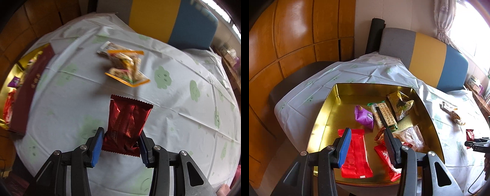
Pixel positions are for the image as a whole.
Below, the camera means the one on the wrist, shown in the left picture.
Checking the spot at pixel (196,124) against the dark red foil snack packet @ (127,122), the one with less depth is the dark red foil snack packet @ (127,122).
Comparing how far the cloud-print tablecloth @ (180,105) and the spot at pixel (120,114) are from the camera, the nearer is the spot at pixel (120,114).
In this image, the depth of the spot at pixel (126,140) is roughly 100 mm.
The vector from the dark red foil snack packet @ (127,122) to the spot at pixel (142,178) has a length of 103 mm.
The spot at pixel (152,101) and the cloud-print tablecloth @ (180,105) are 68 mm apart.
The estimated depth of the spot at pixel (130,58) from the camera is 169 mm.
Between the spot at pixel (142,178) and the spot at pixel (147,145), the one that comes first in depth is the spot at pixel (147,145).
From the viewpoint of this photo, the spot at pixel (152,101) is 165 mm away.
